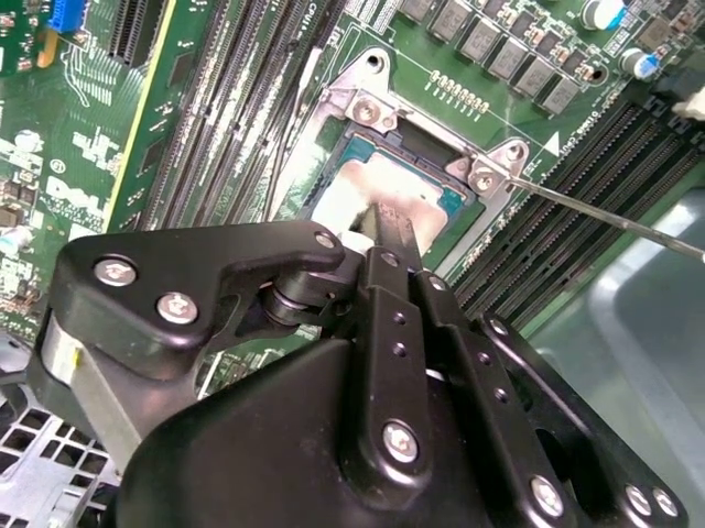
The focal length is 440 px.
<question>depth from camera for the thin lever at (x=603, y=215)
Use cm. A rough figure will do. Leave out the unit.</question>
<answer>11</answer>
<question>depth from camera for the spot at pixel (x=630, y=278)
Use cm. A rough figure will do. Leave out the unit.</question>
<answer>17</answer>
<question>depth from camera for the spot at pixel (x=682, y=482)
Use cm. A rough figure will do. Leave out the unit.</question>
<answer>12</answer>
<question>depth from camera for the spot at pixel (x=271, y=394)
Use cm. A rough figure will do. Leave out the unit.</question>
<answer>7</answer>
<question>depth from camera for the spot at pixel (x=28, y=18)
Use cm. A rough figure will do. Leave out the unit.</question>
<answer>12</answer>
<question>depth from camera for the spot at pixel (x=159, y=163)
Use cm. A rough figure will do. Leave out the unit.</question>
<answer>15</answer>
